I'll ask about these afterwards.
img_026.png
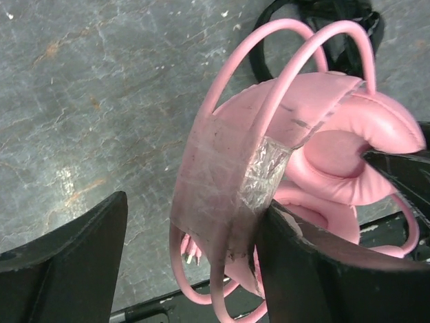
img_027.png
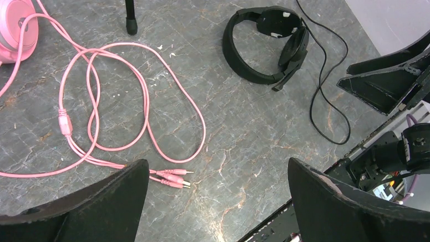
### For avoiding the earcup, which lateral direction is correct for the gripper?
right

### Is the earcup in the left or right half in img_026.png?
right

